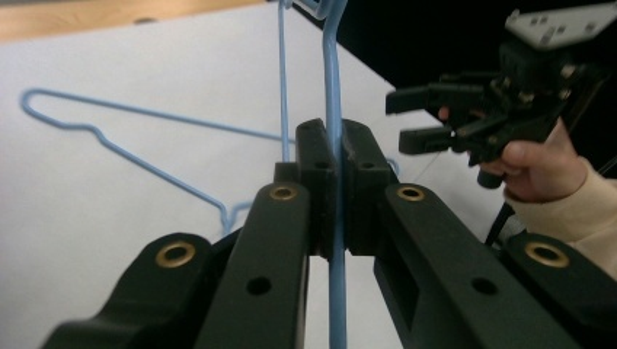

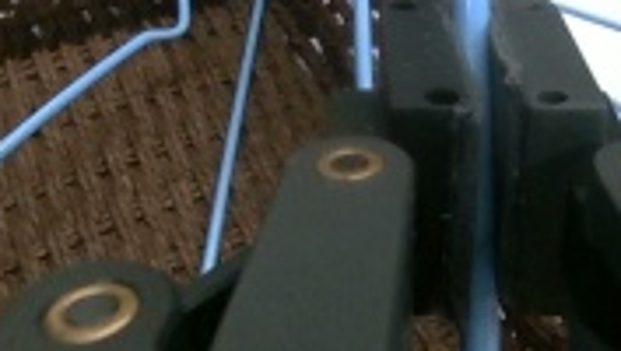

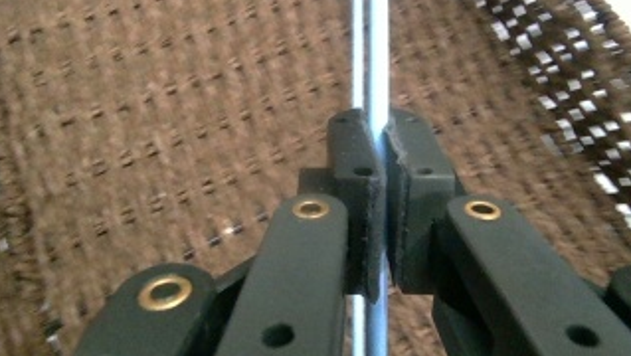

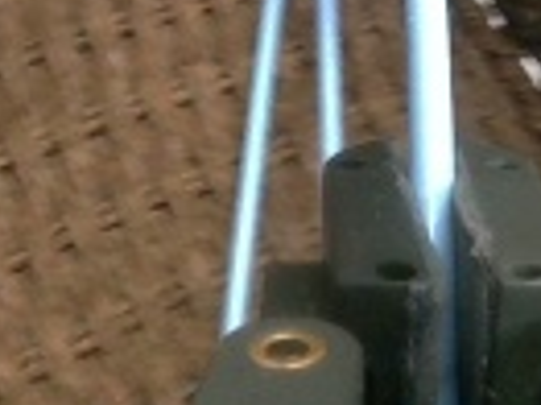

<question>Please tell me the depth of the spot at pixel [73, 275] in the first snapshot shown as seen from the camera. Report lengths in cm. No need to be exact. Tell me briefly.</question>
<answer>Roughly 22 centimetres.</answer>
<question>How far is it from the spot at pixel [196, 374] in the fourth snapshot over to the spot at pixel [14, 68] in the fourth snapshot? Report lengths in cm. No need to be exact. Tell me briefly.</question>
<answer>9 centimetres or so.</answer>
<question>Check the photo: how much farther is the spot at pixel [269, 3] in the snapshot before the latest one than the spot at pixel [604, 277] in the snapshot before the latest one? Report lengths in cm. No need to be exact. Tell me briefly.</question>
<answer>Roughly 3 centimetres.</answer>
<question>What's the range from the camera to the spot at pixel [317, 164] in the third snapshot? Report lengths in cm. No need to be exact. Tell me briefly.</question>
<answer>Its depth is about 20 centimetres.</answer>
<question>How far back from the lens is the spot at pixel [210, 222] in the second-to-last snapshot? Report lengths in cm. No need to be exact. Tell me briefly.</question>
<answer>Around 18 centimetres.</answer>
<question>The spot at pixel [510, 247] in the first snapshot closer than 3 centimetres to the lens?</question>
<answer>nope</answer>
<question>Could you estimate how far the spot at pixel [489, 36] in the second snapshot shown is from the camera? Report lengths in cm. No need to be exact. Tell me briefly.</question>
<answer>I'd estimate 10 centimetres.</answer>
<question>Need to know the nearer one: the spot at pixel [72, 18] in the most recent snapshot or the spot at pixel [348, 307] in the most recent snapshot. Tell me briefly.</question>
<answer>The spot at pixel [348, 307] in the most recent snapshot, by the look of it.</answer>
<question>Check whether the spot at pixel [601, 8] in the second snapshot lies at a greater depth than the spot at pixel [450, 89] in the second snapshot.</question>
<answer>yep</answer>
